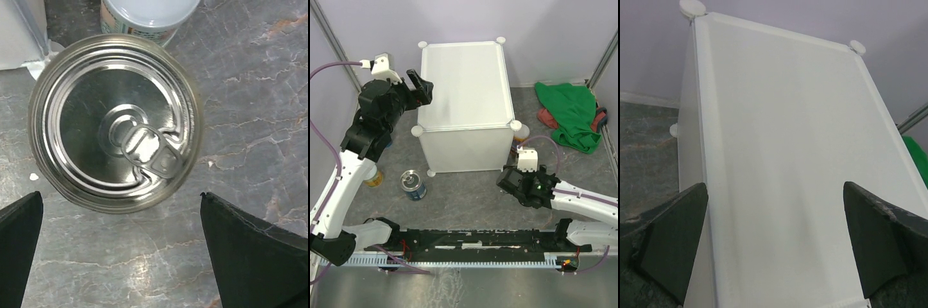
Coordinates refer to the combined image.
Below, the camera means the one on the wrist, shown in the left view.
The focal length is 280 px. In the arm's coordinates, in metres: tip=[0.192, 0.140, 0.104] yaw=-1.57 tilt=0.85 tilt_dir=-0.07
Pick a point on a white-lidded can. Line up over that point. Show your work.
White-lidded can: at (145, 14)
Spot straight below the gripper: (120, 202)
Error right in the picture ~ 0.017 m
Error up in the picture ~ 0.112 m
Picture right, in the arm's axes = (cos(yaw), sin(yaw)) = (cos(-1.57), sin(-1.57)) = (0.001, -1.000)
Picture up, in the arm's axes = (-sin(yaw), cos(yaw)) = (1.000, 0.001)
Move = error right * picture right + error up * picture up = 0.017 * (0.001, -1.000) + 0.112 * (1.000, 0.001) = (0.112, -0.017) m
Goal = tip + move = (0.192, 0.140) + (0.112, -0.017) = (0.304, 0.123) m
Length of the move = sqrt(0.112**2 + (-0.017)**2) = 0.113 m
Lined up to begin with (within 0.02 m)? 0.113 >= 0.02, so no
